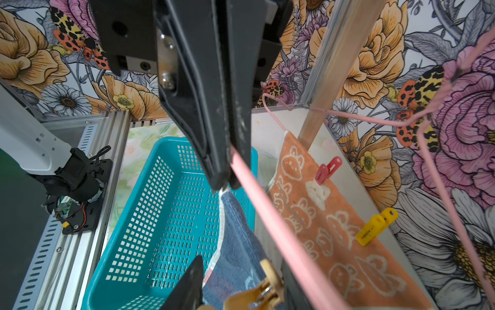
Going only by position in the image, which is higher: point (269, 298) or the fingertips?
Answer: the fingertips
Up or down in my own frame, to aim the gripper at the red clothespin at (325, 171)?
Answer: down
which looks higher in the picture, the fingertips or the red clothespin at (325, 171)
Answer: the red clothespin at (325, 171)
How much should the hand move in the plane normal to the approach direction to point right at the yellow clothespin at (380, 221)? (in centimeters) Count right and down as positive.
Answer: (+14.6, +4.7)
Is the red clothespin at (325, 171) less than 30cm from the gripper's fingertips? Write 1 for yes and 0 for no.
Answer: 1
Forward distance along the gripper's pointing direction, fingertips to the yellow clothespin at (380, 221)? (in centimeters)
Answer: 7.8
